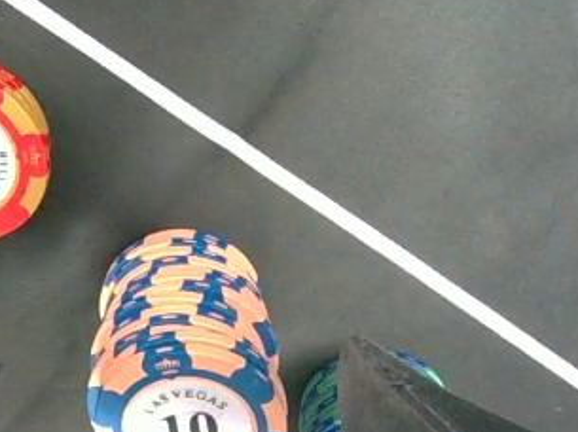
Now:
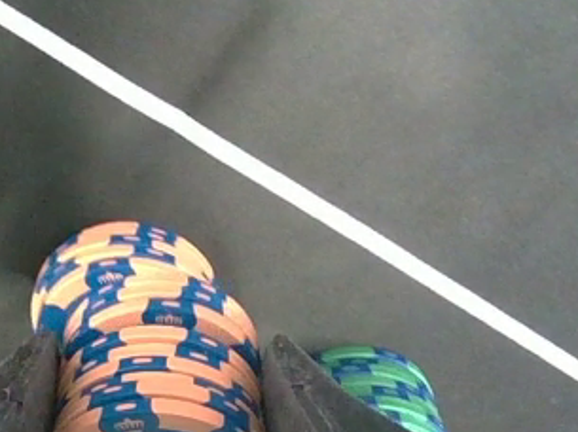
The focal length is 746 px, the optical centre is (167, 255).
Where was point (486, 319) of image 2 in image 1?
[496, 329]
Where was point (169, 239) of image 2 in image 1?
[221, 244]
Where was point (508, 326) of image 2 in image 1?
[517, 337]
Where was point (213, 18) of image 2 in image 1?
[267, 58]
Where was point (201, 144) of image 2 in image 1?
[252, 164]
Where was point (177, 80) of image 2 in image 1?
[234, 109]
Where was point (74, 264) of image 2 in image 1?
[140, 261]
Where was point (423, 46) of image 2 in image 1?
[442, 87]
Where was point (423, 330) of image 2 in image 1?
[440, 337]
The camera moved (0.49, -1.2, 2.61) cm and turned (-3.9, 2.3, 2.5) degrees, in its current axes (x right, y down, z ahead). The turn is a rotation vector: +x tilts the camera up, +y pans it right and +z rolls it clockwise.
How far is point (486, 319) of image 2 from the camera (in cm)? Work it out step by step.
Match in image 1: (496, 329)
Lens distortion: small
Without the rotation = (496, 329) rotated by (3.9, -2.3, -2.5) degrees = (461, 264)
Shift in y = 264 - 319 = -55 px
Pixels from centre = 264 - 255 = 9 px
Depth = (focal length * move down - pixels from centre * move ahead) / shift = (746 * (-1.2) - 9 * 2.61) / (-55) = (-895.2 - 23.49) / (-55) = -918.69 / (-55) = 16.7 cm
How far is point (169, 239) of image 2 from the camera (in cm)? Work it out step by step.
Match in image 1: (221, 244)
Lens distortion: small
Without the rotation = (221, 244) rotated by (3.9, -2.3, -2.5) degrees = (189, 191)
Shift in y = 191 - 239 = -48 px
Pixels from centre = 191 - 255 = -64 px
Depth = (focal length * move down - pixels from centre * move ahead) / shift = (746 * (-1.2) - (-64) * 2.61) / (-48) = (-895.2 - (-167.04)) / (-48) = -728.16 / (-48) = 15.2 cm
